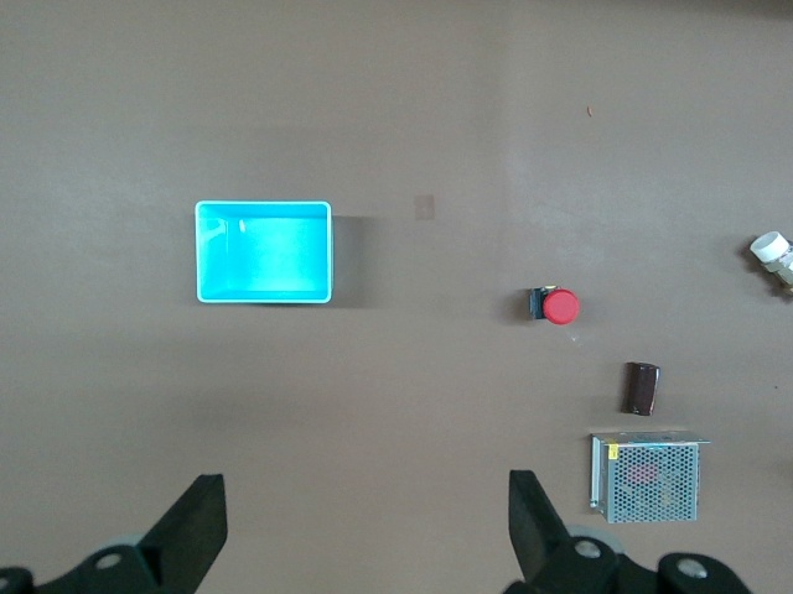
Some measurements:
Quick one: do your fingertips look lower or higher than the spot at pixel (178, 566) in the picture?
higher
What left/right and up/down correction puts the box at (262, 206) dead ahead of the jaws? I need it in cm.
left: 14, up: 13
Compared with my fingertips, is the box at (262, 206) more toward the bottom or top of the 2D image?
top
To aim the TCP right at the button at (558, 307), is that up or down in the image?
up
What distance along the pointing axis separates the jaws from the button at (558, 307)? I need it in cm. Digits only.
36
